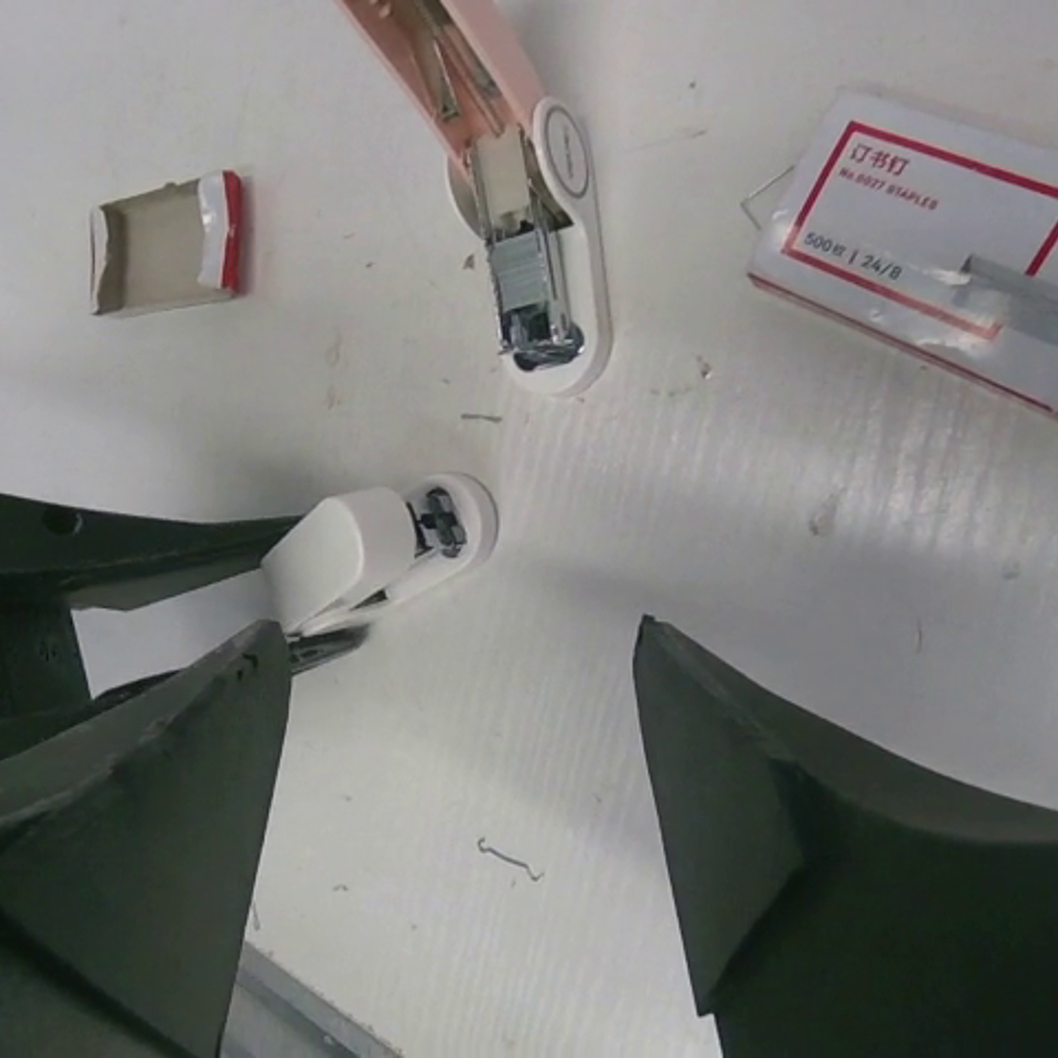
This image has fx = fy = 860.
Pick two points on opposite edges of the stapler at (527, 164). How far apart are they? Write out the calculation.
Physical size ≈ 3.6 cm
Opposite edges: (454, 199), (584, 139)
Size in the image = √((584 - 454)² + (199 - 139)²) = 143 px
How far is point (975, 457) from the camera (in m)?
0.166
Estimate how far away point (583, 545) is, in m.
0.215
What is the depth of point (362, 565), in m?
0.197
